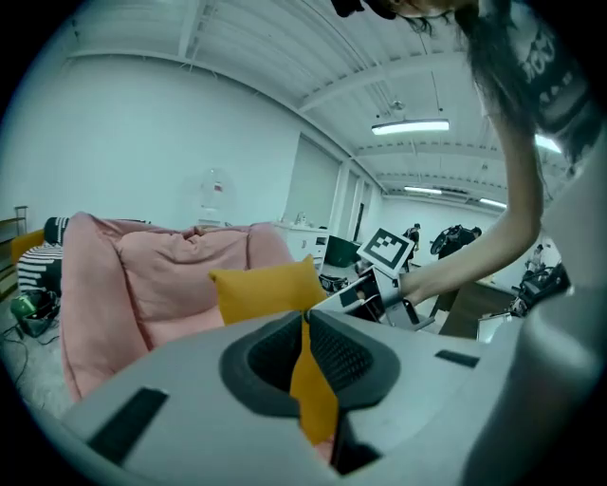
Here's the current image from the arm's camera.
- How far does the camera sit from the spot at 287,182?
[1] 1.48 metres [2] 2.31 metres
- 2
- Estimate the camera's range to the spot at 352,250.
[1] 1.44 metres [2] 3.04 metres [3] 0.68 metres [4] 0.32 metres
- 2
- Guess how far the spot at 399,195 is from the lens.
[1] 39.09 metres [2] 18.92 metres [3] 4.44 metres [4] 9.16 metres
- 3
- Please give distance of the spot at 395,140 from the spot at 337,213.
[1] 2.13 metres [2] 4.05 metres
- 1
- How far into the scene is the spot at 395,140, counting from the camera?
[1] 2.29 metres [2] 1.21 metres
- 1
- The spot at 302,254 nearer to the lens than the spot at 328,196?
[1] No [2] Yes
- 2
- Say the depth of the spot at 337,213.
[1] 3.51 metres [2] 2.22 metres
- 1
